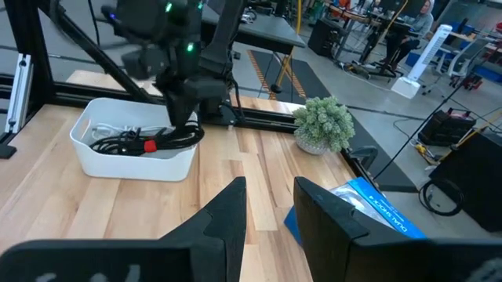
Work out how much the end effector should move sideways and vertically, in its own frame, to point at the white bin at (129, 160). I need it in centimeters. 21.4 centimeters left; 12.1 centimeters down
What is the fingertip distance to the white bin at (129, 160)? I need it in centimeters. 38.0 centimeters
